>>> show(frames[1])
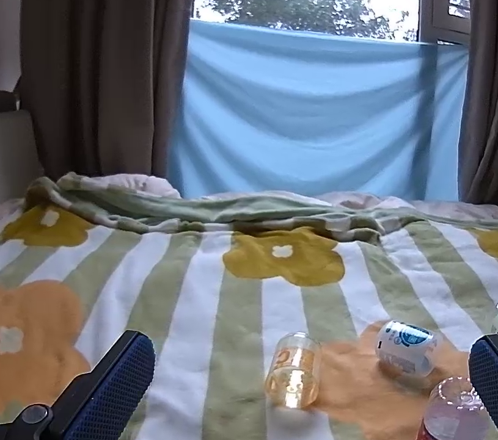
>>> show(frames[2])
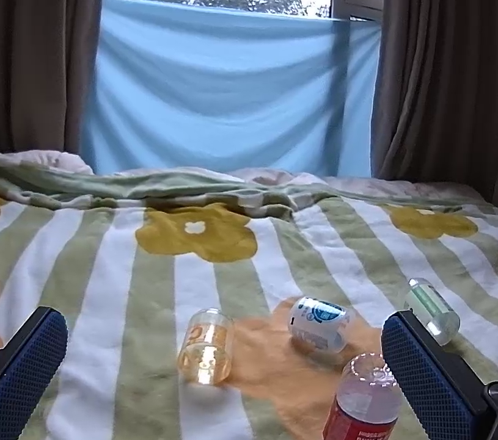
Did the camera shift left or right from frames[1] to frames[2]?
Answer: Right.
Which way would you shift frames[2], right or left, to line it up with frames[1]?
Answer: Right.
